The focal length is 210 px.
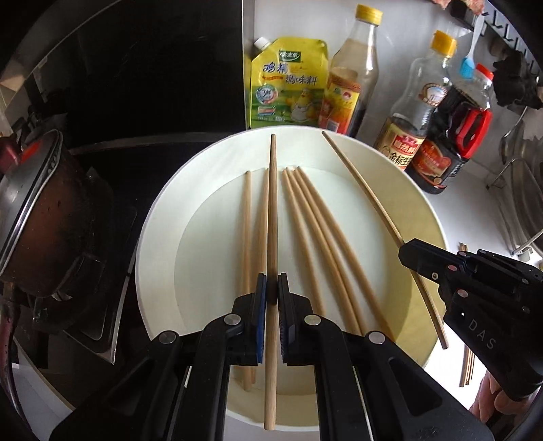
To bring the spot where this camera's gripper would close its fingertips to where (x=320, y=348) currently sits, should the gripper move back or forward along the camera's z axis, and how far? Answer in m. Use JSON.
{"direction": "back", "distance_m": 0.068}

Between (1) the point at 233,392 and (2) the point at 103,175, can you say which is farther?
(2) the point at 103,175

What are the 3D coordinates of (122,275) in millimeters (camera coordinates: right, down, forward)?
(-188, 61, 206)

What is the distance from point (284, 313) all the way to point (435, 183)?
357 millimetres

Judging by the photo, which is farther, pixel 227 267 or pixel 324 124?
pixel 324 124

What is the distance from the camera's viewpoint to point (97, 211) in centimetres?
18.7

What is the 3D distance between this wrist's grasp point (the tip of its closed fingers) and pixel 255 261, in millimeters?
74

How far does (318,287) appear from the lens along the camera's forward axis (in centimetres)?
19.0

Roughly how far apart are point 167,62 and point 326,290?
36.3 cm

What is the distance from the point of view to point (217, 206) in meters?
0.23

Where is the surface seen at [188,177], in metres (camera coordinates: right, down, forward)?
(-0.084, -0.050, 0.195)

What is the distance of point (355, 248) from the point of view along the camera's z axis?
21.6cm

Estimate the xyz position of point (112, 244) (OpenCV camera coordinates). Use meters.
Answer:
(-0.183, 0.021, 0.187)

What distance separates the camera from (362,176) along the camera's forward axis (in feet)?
0.80

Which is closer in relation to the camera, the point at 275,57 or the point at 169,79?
the point at 169,79

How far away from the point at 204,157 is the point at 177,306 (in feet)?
0.50

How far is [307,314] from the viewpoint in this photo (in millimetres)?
85

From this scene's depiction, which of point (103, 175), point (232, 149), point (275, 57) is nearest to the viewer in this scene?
point (232, 149)

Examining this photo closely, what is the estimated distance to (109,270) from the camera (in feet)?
0.67

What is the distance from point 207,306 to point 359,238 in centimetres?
17.7

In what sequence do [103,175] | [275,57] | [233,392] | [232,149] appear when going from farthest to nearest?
1. [103,175]
2. [275,57]
3. [232,149]
4. [233,392]

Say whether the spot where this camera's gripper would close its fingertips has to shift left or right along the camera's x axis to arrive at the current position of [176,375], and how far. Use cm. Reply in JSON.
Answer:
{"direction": "left", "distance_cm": 3.3}

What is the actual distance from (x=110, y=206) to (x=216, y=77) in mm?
226

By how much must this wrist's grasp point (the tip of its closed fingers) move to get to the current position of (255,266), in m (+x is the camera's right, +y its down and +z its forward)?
(-0.015, 0.004, 0.069)

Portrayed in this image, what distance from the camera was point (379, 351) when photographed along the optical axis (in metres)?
0.06

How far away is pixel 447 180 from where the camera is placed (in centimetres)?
26.1

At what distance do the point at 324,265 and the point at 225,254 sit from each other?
100mm
